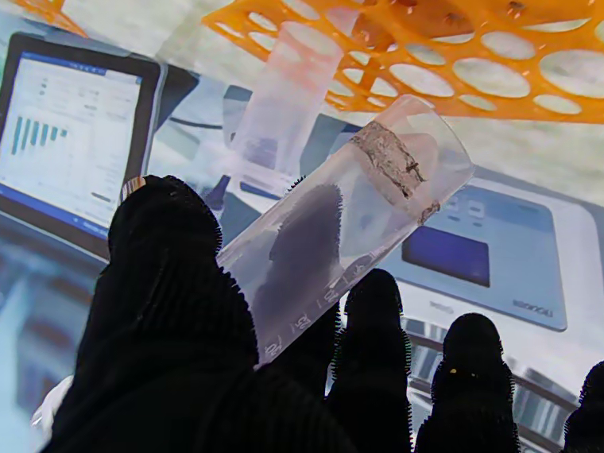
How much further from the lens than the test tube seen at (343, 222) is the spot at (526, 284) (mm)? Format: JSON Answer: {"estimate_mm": 467}
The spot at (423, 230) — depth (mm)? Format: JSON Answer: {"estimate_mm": 645}
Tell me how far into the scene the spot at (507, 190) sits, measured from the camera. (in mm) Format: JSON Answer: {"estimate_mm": 635}
